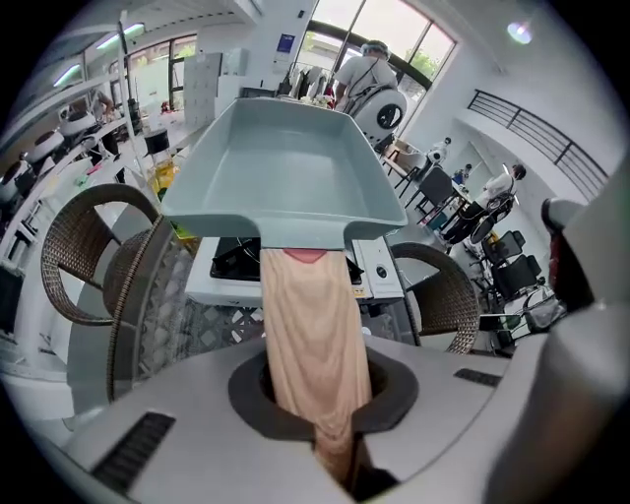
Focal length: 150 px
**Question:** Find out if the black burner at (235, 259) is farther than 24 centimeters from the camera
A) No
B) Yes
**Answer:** A

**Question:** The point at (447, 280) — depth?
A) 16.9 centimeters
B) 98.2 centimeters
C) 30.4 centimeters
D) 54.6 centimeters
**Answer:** D

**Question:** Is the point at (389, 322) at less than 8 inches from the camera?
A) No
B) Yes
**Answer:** A

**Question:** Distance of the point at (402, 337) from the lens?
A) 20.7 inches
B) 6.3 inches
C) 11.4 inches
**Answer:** C

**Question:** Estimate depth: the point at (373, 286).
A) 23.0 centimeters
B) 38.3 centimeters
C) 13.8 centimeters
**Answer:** A

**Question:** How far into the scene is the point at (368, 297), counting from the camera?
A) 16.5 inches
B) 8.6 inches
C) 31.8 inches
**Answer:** B

